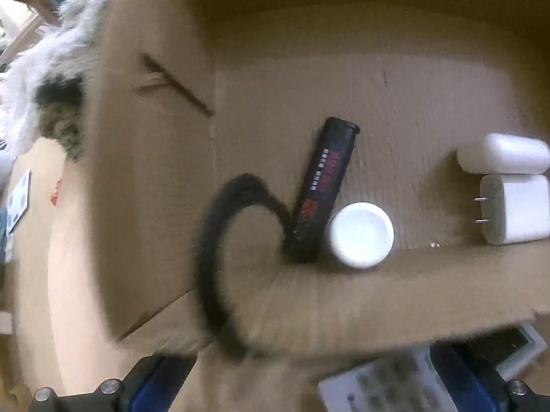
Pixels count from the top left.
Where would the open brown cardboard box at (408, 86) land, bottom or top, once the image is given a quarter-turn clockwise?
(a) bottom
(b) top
a
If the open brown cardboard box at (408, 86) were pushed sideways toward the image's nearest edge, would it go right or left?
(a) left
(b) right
b
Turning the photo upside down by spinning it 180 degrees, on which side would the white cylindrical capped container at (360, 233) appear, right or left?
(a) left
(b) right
a
